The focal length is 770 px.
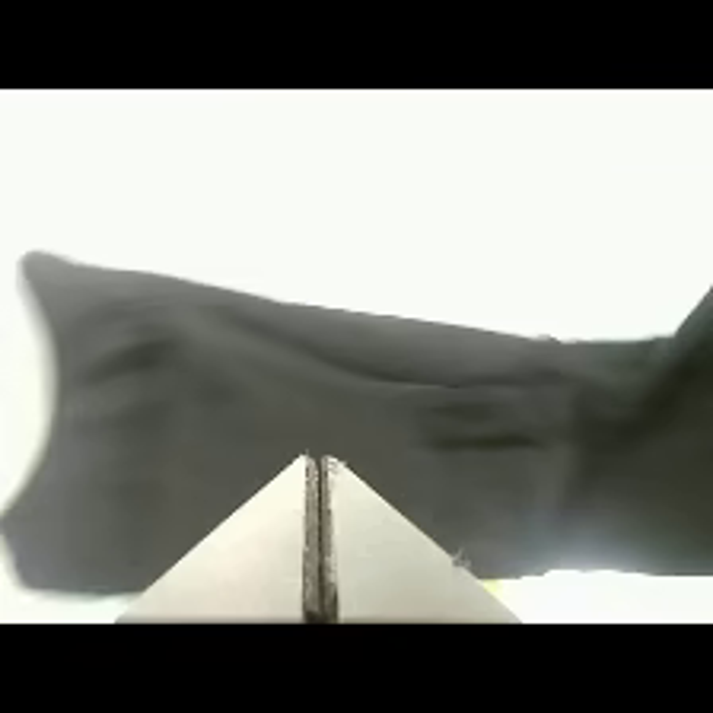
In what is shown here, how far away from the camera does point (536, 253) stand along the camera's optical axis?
1.656ft

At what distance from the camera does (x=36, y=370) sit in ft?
1.271

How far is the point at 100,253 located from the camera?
0.401 m

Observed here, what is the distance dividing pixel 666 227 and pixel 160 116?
35.5 cm

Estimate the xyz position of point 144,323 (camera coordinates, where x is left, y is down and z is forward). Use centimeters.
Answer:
(10.0, -2.4, 40.7)

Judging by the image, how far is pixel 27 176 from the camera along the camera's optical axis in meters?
0.388

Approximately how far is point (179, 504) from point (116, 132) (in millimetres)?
203

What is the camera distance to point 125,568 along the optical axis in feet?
1.301

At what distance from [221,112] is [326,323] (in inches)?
5.25

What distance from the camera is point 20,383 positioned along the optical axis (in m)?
0.384

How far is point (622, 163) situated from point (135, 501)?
0.394 m

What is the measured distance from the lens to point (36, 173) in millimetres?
390

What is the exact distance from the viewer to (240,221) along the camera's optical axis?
43.3cm

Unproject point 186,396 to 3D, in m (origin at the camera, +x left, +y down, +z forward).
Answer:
(0.080, 0.015, 0.418)

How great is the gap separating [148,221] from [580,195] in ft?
0.952

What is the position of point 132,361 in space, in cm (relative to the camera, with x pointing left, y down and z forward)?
(10.6, -0.4, 40.6)

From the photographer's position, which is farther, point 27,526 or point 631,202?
point 631,202

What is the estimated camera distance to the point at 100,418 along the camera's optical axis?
1.303 feet

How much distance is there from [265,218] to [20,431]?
0.176m
